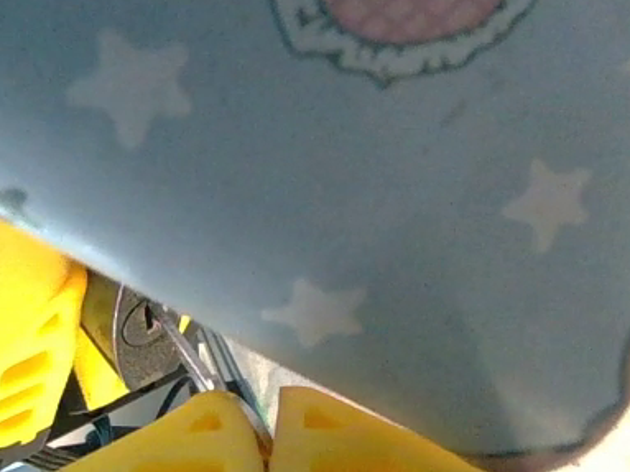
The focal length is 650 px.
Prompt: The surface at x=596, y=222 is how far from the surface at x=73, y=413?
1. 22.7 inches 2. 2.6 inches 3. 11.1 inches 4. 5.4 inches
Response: 4.

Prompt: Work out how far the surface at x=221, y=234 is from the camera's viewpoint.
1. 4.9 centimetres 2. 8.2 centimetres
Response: 1.

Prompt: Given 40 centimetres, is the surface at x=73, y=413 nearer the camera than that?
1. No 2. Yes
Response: 2.

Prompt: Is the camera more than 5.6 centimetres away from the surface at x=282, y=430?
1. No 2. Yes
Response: 2.

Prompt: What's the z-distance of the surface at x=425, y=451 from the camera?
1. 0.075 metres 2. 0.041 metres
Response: 1.

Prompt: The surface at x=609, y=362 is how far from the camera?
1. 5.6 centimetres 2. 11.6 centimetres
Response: 1.

